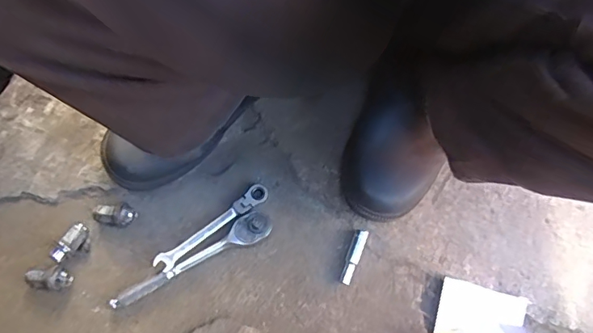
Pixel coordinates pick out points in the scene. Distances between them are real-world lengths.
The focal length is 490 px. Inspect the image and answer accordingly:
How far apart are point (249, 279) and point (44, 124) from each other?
318 millimetres

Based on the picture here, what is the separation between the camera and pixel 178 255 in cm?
55.2

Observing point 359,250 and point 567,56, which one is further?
point 359,250

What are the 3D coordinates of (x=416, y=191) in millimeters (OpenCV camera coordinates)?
(135, 28, 549)

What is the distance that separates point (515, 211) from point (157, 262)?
1.414 feet

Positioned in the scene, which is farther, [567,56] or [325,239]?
[325,239]

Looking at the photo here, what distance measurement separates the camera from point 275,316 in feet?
1.813

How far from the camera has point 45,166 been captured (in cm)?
58.8

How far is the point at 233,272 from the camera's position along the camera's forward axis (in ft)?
1.862

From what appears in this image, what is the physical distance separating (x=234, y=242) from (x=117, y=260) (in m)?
0.138

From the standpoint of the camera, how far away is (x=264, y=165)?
0.609m

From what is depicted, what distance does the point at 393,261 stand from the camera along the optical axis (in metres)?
0.576

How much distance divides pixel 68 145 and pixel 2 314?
8.08 inches

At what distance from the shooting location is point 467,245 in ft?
1.921

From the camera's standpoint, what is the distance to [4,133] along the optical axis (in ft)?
1.971

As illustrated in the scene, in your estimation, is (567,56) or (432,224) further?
(432,224)

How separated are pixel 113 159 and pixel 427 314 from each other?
15.56 inches

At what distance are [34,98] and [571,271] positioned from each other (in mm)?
696

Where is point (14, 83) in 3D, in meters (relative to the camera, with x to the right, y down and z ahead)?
(-0.358, -0.105, 0.621)

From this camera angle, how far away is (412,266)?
57.6cm

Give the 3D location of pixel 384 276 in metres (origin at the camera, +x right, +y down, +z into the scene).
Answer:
(0.104, 0.129, 0.572)
